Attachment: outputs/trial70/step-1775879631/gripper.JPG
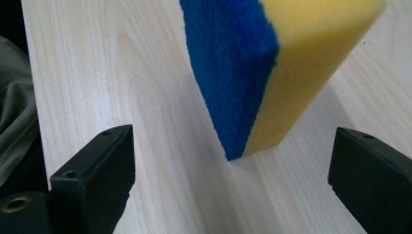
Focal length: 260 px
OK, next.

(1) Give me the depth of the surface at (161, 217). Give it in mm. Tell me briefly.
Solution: The surface at (161, 217) sits 150 mm from the camera.
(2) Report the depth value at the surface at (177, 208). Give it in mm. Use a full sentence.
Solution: The camera is separated from the surface at (177, 208) by 151 mm.
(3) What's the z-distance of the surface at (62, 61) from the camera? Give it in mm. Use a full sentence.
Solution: The camera is separated from the surface at (62, 61) by 191 mm.
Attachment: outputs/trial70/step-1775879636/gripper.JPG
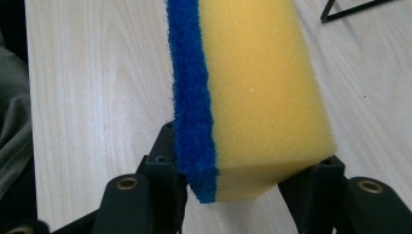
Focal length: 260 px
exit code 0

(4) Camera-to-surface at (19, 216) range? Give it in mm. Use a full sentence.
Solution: The surface at (19, 216) has a depth from the camera of 238 mm.
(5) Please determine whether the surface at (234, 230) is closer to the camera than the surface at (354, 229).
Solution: no
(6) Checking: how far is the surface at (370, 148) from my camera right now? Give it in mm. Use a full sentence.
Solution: From where the picture was taken, the surface at (370, 148) is about 163 mm away.
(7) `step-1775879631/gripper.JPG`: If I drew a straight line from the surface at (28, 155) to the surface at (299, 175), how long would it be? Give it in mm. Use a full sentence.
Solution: Measured in 3D, the distance from the surface at (28, 155) to the surface at (299, 175) is 268 mm.
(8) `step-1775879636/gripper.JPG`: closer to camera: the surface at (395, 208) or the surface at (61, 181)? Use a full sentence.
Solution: Depth-wise, of the surface at (395, 208) and the surface at (61, 181), the nearer is the surface at (395, 208).
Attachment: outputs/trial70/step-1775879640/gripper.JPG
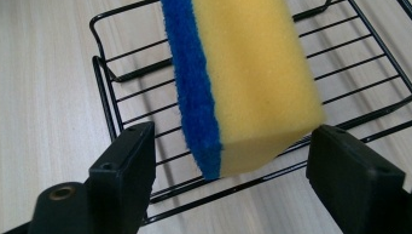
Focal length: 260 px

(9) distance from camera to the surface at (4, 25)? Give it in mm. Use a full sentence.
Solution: Looking through the camera, the surface at (4, 25) is about 267 mm away.
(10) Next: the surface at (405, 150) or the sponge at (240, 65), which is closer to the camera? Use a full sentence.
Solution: Depth-wise, of the surface at (405, 150) and the sponge at (240, 65), the nearer is the sponge at (240, 65).
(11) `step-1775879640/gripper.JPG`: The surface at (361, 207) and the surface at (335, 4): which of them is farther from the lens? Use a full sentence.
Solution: Of the surface at (361, 207) and the surface at (335, 4), the camera is farther from the surface at (335, 4).
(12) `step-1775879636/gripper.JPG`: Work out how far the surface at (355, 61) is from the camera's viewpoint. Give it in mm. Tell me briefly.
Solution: The surface at (355, 61) is at a depth of 183 mm.
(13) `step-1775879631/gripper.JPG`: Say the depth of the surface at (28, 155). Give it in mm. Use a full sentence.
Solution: The range from the camera to the surface at (28, 155) is 272 mm.
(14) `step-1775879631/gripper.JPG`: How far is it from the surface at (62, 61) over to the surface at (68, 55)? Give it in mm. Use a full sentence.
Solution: As the crow flies, the surface at (62, 61) to the surface at (68, 55) is 6 mm.
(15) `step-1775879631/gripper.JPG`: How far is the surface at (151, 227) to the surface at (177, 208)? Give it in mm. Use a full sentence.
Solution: A straight line from the surface at (151, 227) to the surface at (177, 208) would be 17 mm long.
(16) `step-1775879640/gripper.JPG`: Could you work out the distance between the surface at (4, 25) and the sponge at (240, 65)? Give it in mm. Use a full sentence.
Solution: The straight-line distance between the surface at (4, 25) and the sponge at (240, 65) is 300 mm.
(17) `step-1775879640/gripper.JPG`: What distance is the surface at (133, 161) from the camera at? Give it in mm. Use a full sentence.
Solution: The camera is separated from the surface at (133, 161) by 75 mm.
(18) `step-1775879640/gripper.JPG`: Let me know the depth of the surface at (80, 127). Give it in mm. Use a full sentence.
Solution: Measured from the camera, the surface at (80, 127) is 221 mm away.
